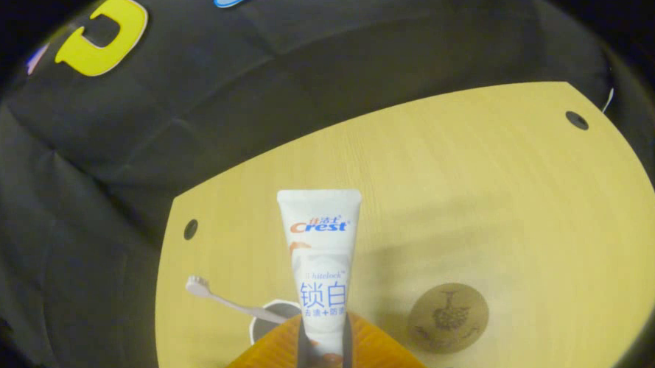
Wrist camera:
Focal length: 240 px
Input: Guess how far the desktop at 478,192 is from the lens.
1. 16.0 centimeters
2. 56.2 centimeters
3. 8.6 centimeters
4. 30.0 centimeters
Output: 4
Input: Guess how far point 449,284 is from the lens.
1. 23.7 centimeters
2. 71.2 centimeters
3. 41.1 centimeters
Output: 1
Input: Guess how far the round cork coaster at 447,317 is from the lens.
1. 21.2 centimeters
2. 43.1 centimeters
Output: 1
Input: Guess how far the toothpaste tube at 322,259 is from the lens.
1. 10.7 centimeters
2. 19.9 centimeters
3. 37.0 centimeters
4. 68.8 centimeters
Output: 1
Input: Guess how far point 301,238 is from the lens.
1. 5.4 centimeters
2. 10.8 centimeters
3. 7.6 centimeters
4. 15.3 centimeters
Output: 2
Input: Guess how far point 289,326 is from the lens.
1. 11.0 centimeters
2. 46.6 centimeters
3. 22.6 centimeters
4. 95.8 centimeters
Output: 1
